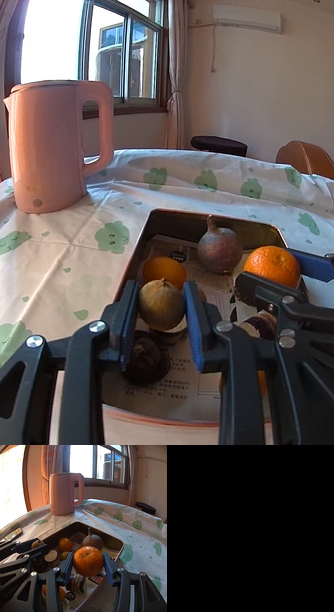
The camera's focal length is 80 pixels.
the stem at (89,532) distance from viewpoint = 17.9 cm
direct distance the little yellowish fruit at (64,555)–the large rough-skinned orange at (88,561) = 8.1 cm
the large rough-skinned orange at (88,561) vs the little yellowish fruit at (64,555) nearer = The large rough-skinned orange
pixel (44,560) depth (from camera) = 14.5 cm
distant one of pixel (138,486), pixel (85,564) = Pixel (138,486)
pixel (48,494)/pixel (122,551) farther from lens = Pixel (48,494)
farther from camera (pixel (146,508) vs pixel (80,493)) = Pixel (146,508)
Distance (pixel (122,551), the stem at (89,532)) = 10.5 cm
